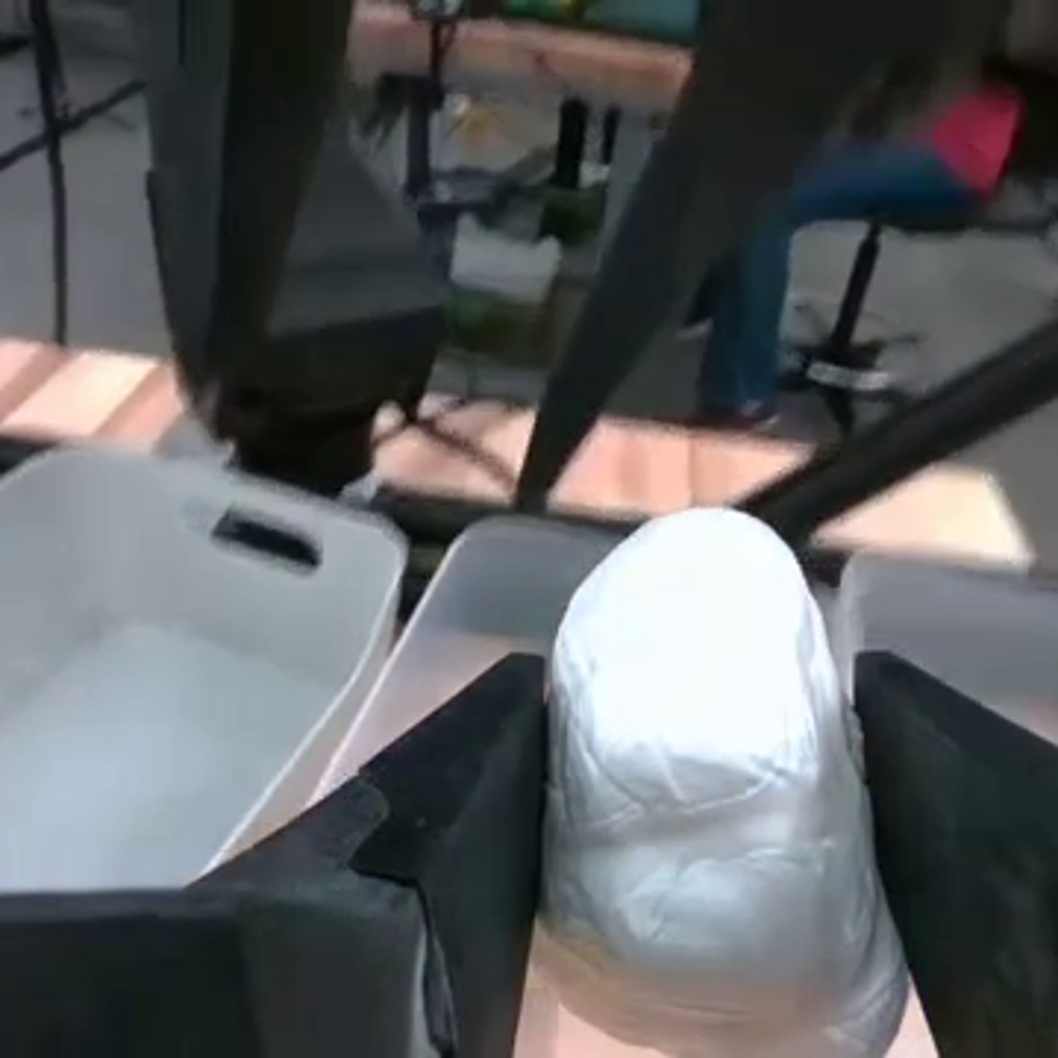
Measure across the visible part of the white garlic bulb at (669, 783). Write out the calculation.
Physical size ≈ 3.1 cm
Edge pixels: (548, 783), (862, 783)
Size in the image = 862 - 548 = 314 px
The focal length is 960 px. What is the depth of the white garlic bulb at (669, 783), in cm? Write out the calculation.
Distance = focal length × physical size / size in the image = 960 × 3.1 / 314 = 9.5 cm
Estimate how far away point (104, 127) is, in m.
2.922
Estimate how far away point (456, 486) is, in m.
0.478
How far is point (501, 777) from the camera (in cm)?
7.9
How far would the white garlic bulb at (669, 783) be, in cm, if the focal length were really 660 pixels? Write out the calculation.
Distance = focal length × physical size / size in the image = 660 × 3.1 / 314 = 6.5 cm
